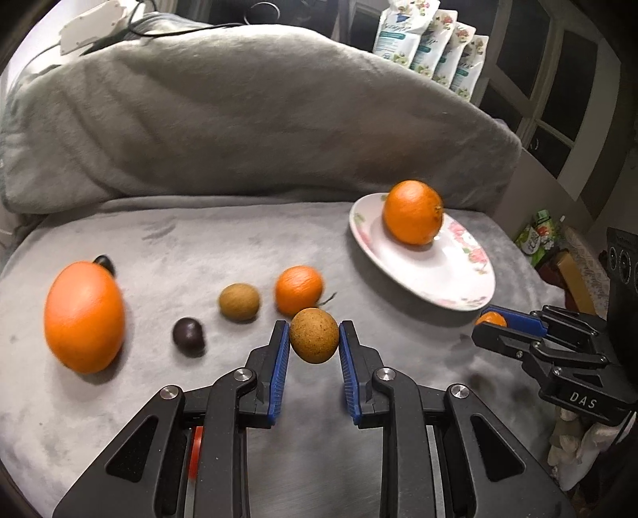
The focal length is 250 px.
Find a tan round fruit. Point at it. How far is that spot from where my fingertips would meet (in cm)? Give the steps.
Where the fingertips would meet: pixel (314, 328), depth ≈ 13.1 cm
Tan round fruit: pixel (313, 328), depth ≈ 11.1 cm
Ahead = object depth - fingertip depth = 11.1 - 13.1 = -2.0 cm
Right of the fingertips ≈ 0.0 cm
Down from the fingertips ≈ -0.6 cm
Distance = √(ahead² + right² + down²) = √((-2.0)² + 0.0² + (-0.6)²) = 2.1 cm
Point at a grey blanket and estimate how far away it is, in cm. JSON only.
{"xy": [275, 110], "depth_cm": 19.5}
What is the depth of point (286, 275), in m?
0.17
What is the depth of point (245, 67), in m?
0.16
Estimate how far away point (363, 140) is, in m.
0.25
